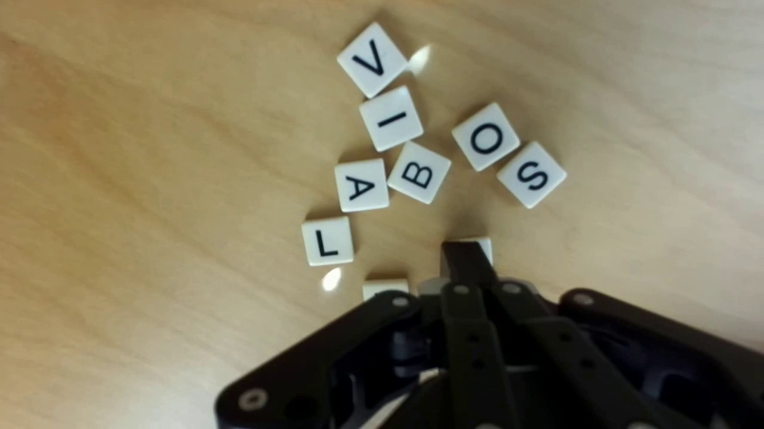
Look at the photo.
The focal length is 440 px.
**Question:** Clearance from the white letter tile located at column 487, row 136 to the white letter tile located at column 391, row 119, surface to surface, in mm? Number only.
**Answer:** 11

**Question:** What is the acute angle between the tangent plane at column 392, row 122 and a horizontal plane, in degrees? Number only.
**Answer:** 1

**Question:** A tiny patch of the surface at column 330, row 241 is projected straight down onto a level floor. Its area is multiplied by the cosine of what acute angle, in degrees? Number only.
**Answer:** 1

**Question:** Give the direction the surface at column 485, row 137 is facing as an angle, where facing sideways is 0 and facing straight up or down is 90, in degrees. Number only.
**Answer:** 89

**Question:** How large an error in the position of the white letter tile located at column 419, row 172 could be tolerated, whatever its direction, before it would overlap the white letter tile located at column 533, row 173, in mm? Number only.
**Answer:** 18

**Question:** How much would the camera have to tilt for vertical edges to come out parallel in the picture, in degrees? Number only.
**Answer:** 73

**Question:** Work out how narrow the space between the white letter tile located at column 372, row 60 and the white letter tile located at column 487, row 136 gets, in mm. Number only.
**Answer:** 28

